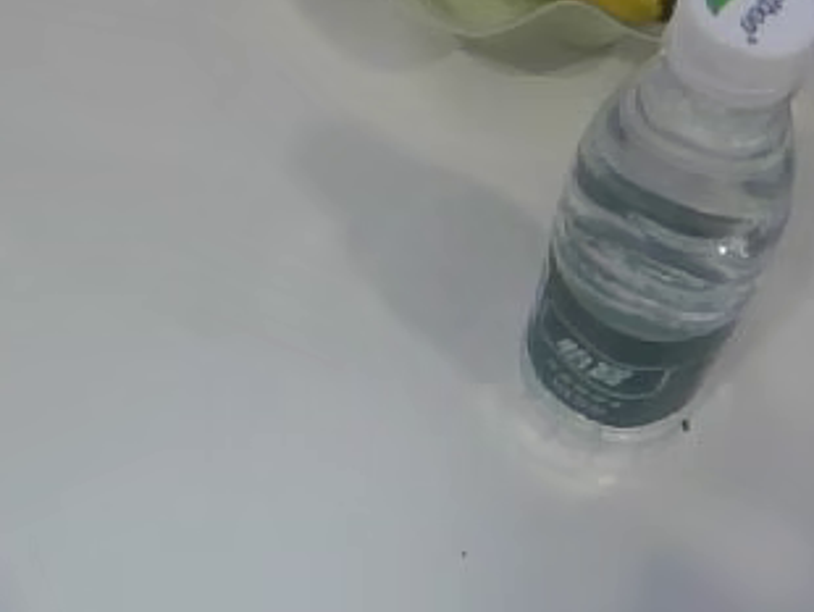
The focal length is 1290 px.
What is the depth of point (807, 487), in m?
0.431
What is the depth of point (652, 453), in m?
0.428
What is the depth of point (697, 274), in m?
0.331
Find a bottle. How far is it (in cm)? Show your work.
Location: (676, 206)
Opposite edges: (579, 147), (776, 246)
Size in the image = √((776 - 579)² + (246 - 147)²) = 220 px
Physical size ≈ 5.7 cm
Distance = focal length × physical size / size in the image = 1290 × 5.7 / 220 = 33.4 cm
